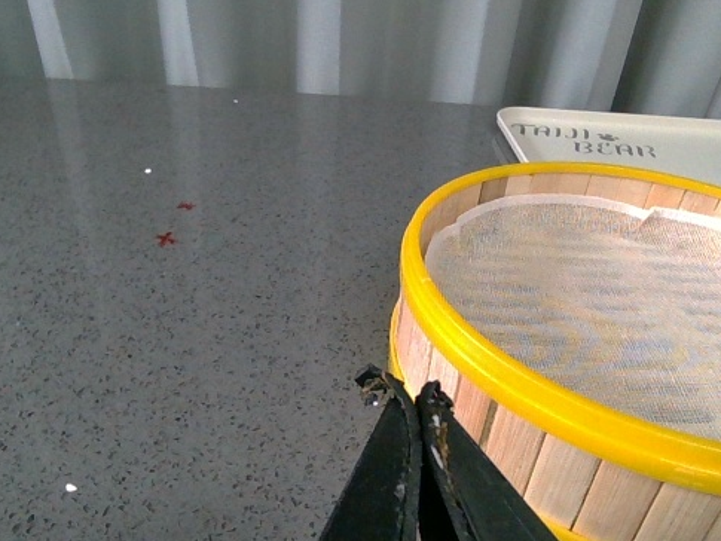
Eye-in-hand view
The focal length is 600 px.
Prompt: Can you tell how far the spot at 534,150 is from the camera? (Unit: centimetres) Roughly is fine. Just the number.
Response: 56

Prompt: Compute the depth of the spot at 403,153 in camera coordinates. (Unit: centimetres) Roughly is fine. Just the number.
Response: 53

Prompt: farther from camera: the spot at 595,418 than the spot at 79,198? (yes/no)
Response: no

